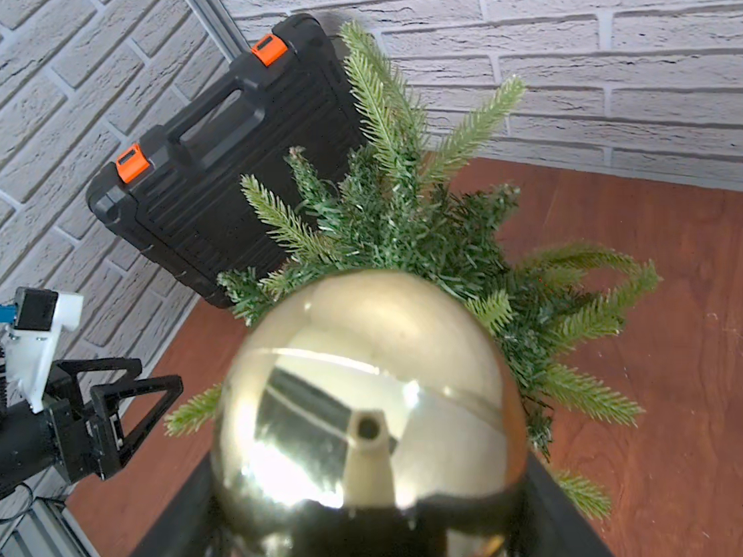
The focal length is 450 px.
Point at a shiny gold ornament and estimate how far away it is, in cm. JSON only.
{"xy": [367, 453], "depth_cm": 6.9}
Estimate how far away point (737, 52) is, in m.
0.436
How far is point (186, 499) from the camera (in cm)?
7.6
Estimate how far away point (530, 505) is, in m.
0.078
